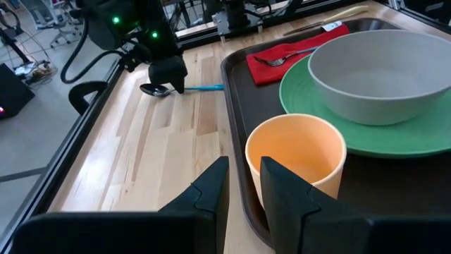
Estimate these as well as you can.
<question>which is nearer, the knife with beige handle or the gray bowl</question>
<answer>gray bowl</answer>
